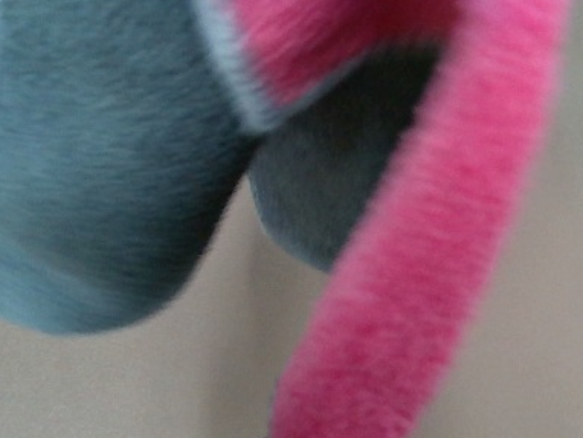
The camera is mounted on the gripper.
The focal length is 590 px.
Input: Order point (34, 389) and point (84, 164) by distance to the camera: which is closest?
Output: Point (84, 164).
Input: How far into the scene is point (286, 107), counting from the camera?
Output: ~0.084 meters.
Input: Which has the larger distance to the camera, point (77, 41) or point (550, 312)?
Output: Point (550, 312).
Input: At what distance from the camera does point (193, 138) appear?
Output: ~0.090 meters.
Input: Guess how far point (135, 121) is from the lens.
Output: ~0.089 meters.
Input: How far is point (193, 138) to point (34, 389)?
Output: ~0.271 meters.
